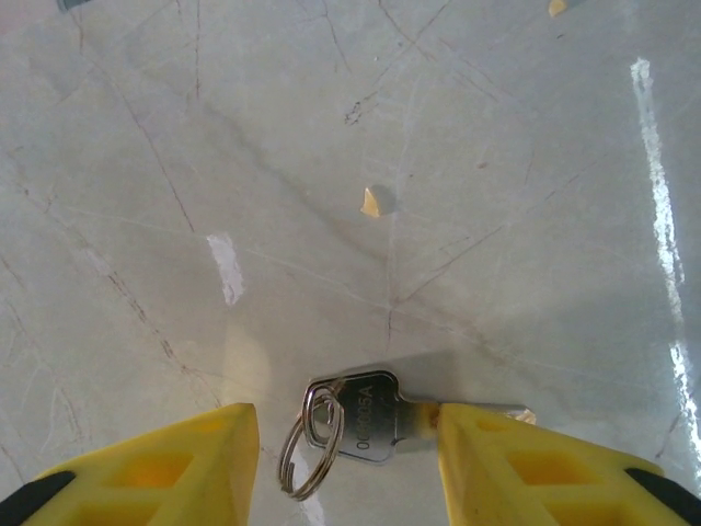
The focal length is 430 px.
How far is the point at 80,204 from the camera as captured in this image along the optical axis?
0.098 m

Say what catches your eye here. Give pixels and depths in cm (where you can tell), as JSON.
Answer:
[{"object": "split ring", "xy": [305, 452]}, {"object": "silver key", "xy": [370, 421], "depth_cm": 10.1}]

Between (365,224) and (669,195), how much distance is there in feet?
0.209

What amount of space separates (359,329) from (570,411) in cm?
5.3

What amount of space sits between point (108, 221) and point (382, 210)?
0.063 metres

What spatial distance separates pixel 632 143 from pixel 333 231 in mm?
64

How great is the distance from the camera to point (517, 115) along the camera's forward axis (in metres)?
0.088

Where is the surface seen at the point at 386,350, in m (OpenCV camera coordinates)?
(0.010, 0.020, 0.099)

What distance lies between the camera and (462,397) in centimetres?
10.0

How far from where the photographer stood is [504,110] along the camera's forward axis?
0.088 m

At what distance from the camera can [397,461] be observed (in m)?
0.105

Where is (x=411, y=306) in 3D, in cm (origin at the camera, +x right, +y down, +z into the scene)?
(1.5, 0.9, 9.7)

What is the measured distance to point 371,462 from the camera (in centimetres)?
10.5

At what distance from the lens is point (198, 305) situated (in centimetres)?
10.1

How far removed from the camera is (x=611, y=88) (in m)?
0.086
